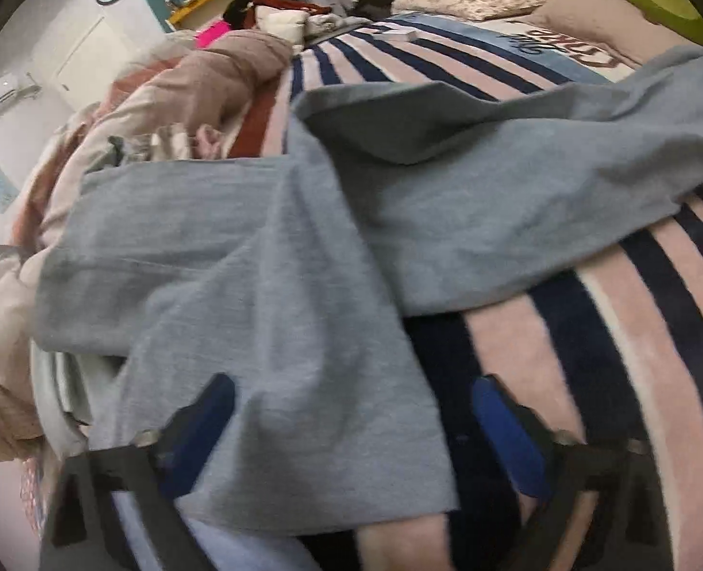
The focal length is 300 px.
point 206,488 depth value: 9.2cm.
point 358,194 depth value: 17.4cm.
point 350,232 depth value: 13.3cm.
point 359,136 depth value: 16.5cm.
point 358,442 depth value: 10.5cm.
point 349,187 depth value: 17.5cm.
